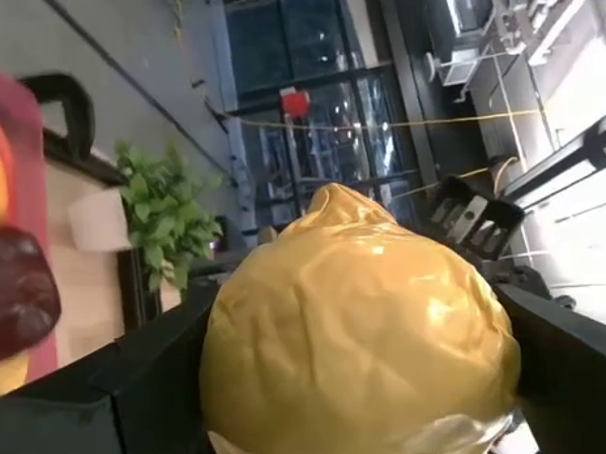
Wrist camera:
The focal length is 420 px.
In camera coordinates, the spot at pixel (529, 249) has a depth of 4.1 metres.
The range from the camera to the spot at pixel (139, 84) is 2.8 metres.
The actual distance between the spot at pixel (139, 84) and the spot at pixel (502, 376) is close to 3.1 metres.
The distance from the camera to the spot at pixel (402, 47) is 4.9 metres.
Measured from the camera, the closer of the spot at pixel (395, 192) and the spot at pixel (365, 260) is the spot at pixel (365, 260).
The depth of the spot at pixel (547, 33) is 2.9 metres.
